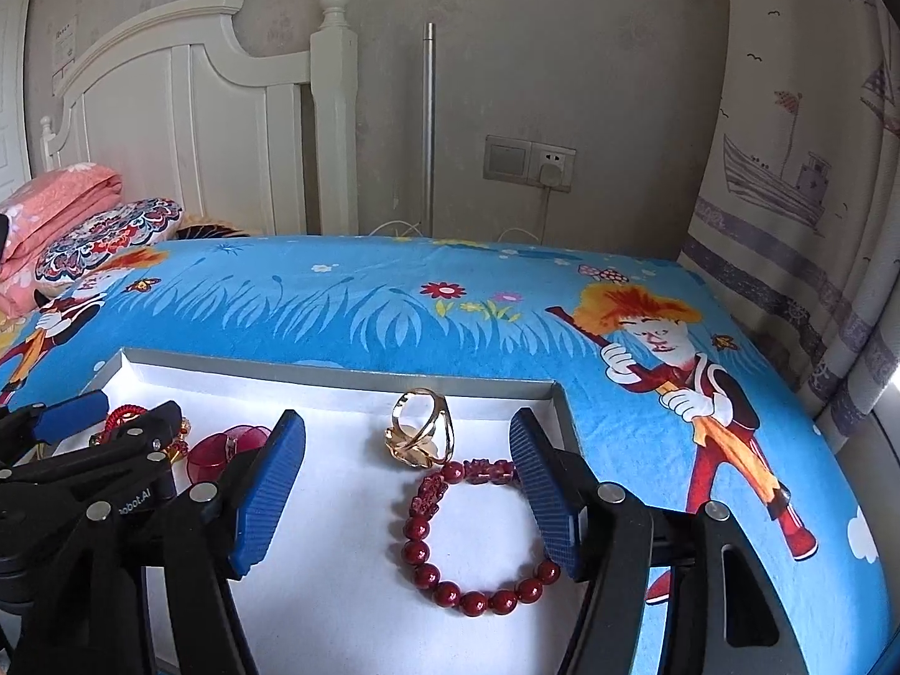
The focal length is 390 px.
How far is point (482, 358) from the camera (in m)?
0.27
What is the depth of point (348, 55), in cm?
59.9
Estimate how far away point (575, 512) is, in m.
0.07
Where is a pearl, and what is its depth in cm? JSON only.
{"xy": [448, 595], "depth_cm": 12.3}
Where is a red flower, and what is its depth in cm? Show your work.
Location: (434, 288)
Opposite edges: (420, 289), (465, 291)
Size in the image = sqrt((465 - 420)**2 + (291 - 289)**2) = 45 px
Actual size ~ 4.1 cm
Distance = focal length * actual size / size in the image = 390 * 4.1 / 45 = 35.5 cm
